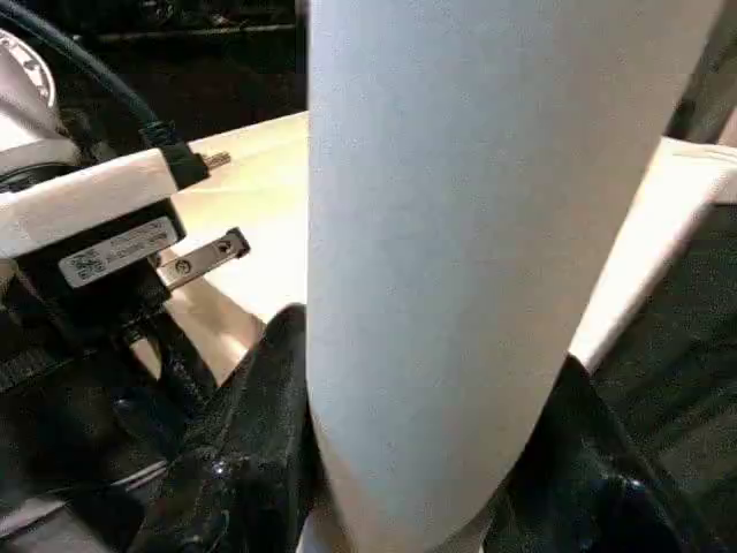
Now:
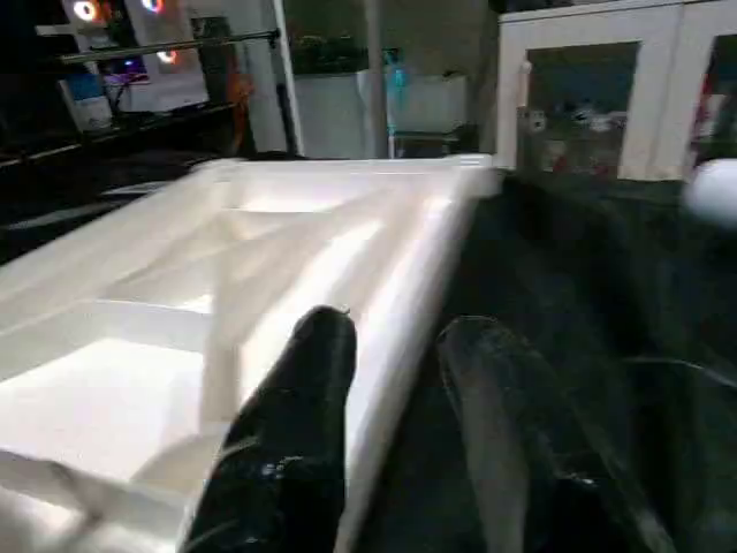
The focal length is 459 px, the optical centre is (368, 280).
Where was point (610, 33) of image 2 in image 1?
out of view
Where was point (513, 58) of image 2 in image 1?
out of view
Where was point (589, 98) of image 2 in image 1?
out of view
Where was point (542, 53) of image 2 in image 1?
out of view
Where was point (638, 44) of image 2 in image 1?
out of view
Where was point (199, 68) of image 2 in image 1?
out of view
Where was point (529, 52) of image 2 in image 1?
out of view
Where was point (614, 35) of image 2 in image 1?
out of view
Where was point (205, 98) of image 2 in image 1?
out of view
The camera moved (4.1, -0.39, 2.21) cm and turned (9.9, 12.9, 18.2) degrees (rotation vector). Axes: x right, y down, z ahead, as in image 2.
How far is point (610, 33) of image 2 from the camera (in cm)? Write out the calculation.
Match in image 1: out of view, so can't triangulate
Depth by eye ≈ 97.9 cm
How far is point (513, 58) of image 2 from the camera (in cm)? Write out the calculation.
Match in image 1: out of view, so can't triangulate
Depth by eye ≈ 109.8 cm
